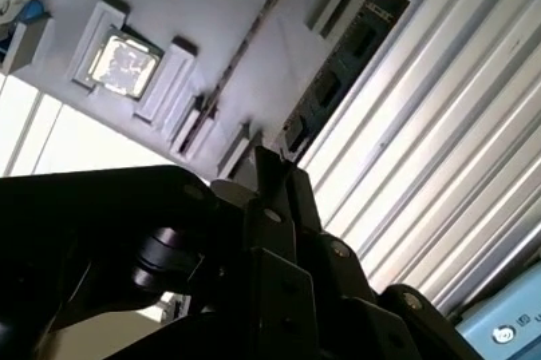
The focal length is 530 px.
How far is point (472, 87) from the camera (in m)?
0.34
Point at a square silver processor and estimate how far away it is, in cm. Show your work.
Pixel: (125, 63)
Edges: (98, 52), (150, 78)
Apparent size = √((150 - 98)² + (78 - 52)²) = 58 px
True size ≈ 3.4 cm
Depth = focal length × true size / apparent size = 530 × 3.4 / 58 = 31.1 cm
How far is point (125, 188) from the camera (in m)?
0.10
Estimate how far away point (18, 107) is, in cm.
35.1
